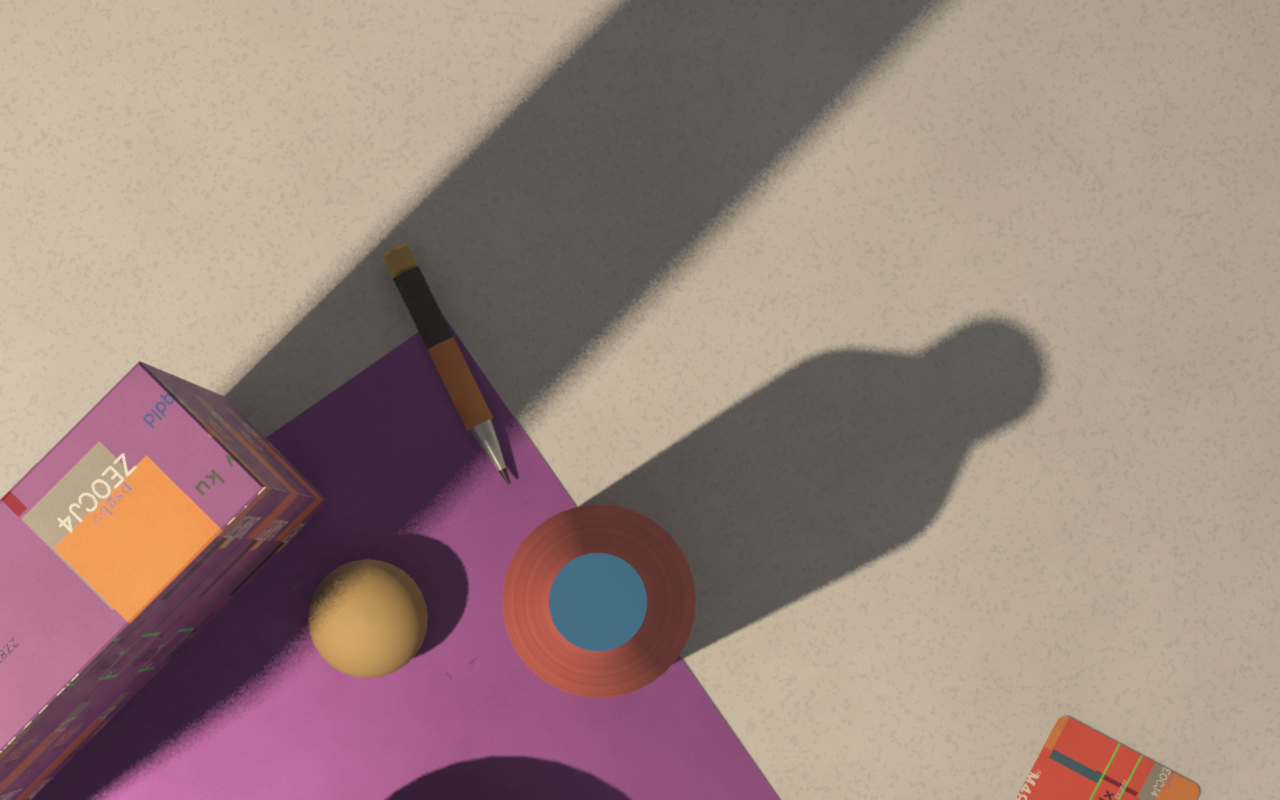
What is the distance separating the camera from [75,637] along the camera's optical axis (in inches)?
56.82

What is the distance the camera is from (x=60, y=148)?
174.5 cm

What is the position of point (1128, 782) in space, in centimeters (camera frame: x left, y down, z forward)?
(-16.5, 12.9, 173.7)

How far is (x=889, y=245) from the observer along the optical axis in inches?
68.64

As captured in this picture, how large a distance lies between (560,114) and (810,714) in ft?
0.723

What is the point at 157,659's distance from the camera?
1.678 metres

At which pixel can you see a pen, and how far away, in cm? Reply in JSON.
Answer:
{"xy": [444, 352], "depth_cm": 173.2}

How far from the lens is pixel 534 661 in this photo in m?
1.611

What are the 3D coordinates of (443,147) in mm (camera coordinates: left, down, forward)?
(67, -86, 1745)

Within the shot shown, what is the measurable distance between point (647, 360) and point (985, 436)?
11.7 centimetres

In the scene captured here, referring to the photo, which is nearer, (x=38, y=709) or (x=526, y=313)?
(x=38, y=709)

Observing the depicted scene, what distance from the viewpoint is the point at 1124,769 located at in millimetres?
1737

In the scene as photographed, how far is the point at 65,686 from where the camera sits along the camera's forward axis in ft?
4.735

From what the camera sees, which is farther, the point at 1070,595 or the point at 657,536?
the point at 1070,595

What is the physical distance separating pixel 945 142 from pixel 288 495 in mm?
309

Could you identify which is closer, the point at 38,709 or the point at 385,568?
the point at 38,709

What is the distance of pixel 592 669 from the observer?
159.8 cm

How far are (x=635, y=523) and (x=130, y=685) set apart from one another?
184 millimetres
